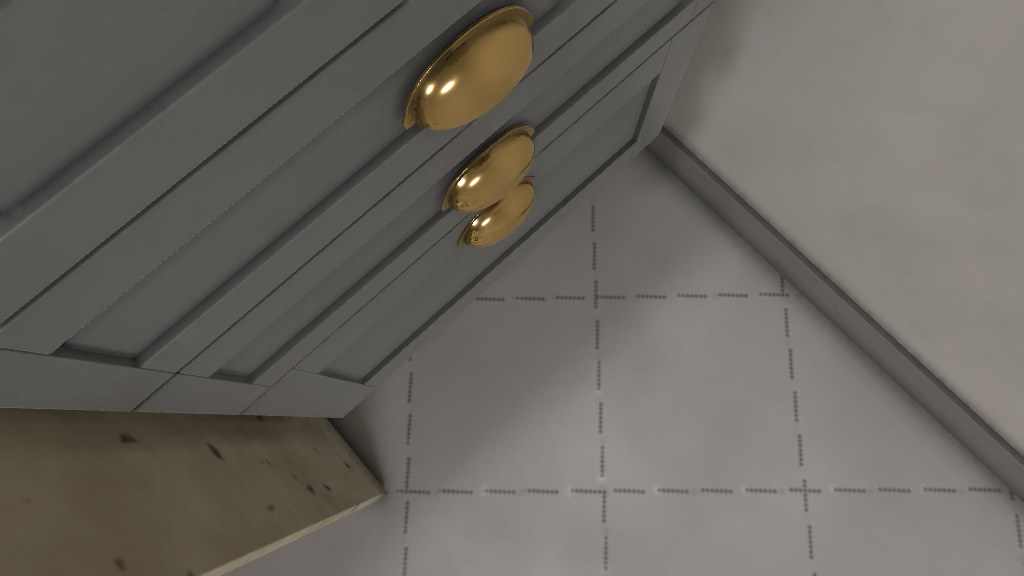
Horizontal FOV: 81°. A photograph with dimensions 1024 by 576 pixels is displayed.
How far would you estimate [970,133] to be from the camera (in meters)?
0.55

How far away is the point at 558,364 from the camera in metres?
0.96

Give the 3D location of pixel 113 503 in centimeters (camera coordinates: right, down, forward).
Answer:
(-26.2, 14.2, 39.9)

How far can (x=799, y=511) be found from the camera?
900 millimetres

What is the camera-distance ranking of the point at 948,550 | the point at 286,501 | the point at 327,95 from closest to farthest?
the point at 327,95 → the point at 286,501 → the point at 948,550

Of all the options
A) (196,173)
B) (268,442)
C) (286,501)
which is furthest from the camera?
(268,442)

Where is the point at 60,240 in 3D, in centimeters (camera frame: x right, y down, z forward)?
(-18.1, -1.9, 24.2)

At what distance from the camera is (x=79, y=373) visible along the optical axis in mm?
318

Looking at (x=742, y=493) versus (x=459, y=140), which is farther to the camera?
(x=742, y=493)

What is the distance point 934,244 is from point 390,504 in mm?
801

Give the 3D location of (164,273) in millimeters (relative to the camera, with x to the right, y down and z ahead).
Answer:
(-183, -8, 319)

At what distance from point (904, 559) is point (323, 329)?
89.2 centimetres

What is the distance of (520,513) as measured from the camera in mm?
916

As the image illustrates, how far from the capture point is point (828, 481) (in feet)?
2.98

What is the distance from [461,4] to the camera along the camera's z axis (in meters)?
0.31

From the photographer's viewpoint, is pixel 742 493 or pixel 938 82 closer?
pixel 938 82

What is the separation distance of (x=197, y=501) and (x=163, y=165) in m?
0.34

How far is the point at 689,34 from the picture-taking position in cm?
62.3

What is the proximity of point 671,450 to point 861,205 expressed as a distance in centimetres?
43.8

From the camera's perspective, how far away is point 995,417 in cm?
81.7

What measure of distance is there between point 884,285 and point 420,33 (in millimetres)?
744

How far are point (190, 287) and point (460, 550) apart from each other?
2.281 ft

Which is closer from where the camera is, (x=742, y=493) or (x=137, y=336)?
(x=137, y=336)
